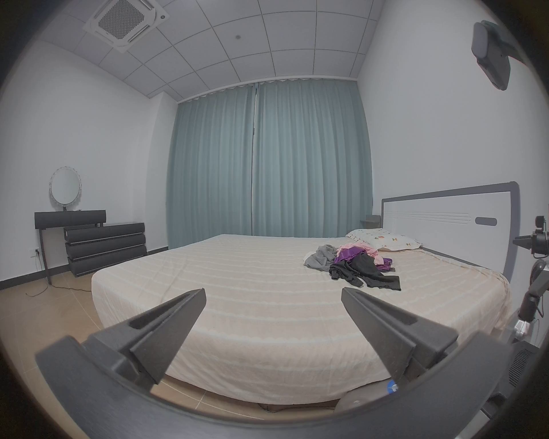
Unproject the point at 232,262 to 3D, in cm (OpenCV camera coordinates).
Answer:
(-24.0, 24.5, 81.7)

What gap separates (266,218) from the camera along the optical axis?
2045 mm

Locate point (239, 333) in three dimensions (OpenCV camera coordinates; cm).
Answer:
(-8.6, 28.5, 31.0)

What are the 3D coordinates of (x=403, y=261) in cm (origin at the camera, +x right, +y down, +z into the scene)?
(78.5, 25.4, 70.1)

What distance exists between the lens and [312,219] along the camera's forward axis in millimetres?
1956

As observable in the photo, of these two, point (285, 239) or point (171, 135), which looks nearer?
point (285, 239)

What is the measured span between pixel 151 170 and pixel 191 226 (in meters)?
1.168

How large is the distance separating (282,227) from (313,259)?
4.147ft

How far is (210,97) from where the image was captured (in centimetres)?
209.0

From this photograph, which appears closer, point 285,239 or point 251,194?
point 285,239

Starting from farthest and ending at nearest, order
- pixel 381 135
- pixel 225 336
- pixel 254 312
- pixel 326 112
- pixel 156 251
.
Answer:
pixel 156 251, pixel 326 112, pixel 381 135, pixel 254 312, pixel 225 336

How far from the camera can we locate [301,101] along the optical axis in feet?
6.131

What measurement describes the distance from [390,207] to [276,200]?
1.397 m

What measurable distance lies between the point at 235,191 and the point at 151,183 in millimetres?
1456

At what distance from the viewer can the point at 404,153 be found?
105.9cm

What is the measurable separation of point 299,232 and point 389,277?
1491 millimetres

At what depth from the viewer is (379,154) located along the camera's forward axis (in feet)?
5.069

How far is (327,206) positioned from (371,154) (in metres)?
0.996

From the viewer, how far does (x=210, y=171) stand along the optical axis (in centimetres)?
213.4

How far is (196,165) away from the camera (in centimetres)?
216.7

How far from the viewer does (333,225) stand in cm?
192.2

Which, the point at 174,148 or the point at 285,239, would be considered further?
the point at 174,148

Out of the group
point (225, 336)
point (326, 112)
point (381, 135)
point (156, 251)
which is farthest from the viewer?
point (156, 251)
